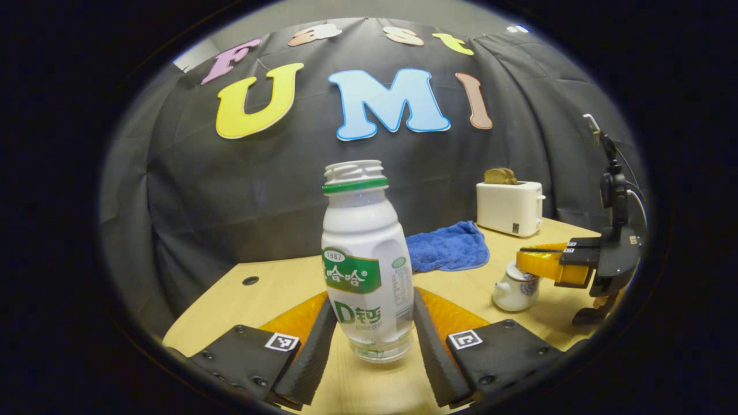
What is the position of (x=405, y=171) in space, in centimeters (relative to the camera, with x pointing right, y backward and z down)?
(11.4, -53.6, -13.4)

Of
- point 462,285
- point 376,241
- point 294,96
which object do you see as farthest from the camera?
point 294,96

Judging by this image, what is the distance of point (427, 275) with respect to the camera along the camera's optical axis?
0.357 m

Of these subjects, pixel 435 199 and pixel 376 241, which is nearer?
pixel 376 241

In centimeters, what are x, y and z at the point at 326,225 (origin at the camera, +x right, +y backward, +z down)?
(-2.4, -10.0, 1.0)

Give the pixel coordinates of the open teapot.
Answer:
(512, 293)

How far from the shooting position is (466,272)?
327mm

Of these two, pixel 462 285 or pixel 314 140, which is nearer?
pixel 462 285

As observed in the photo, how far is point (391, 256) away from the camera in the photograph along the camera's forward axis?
0.315 ft

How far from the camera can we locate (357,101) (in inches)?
19.14

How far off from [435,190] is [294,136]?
484mm

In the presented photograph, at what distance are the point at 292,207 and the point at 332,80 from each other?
51.0 centimetres

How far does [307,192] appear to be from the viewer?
51.2 cm

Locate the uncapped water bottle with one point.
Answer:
(363,253)

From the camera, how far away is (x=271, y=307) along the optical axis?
295mm

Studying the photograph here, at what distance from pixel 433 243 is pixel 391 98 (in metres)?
0.528

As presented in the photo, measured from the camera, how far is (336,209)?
0.323ft

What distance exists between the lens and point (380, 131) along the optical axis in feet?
1.680

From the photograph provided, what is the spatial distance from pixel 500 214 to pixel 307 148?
637mm
